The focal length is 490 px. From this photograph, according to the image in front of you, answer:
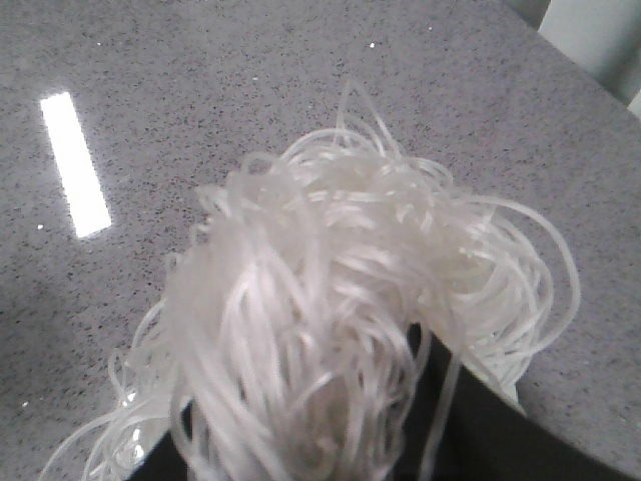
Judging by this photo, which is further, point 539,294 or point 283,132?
point 283,132

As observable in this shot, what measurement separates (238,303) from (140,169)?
36.9cm

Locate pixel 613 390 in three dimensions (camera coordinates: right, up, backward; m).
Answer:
(0.196, -0.107, -0.330)

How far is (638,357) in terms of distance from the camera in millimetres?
342

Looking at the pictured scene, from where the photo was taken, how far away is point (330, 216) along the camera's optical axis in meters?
0.141

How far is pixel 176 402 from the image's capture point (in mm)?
98

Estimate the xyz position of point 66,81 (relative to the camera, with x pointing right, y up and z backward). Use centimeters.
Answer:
(-25.0, 14.7, -49.6)

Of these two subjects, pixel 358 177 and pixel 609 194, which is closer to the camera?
pixel 358 177

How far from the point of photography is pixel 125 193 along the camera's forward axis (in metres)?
0.420

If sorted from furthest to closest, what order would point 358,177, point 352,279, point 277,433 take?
point 358,177, point 352,279, point 277,433

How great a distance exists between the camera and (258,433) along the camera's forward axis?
84 millimetres

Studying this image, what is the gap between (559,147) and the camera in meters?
0.444

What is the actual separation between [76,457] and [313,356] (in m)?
0.290

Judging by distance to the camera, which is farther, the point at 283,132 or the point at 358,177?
the point at 283,132

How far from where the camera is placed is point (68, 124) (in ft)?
1.522

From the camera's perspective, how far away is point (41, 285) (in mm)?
375

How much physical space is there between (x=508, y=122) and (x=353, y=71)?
15.8 centimetres

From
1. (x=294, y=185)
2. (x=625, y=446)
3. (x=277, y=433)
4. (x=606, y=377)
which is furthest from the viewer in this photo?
(x=606, y=377)

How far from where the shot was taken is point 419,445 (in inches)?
3.49

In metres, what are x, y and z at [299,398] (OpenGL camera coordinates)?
(-0.003, -0.031, -0.090)

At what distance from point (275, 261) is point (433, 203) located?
9.0 cm

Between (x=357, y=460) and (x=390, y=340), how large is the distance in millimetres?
23
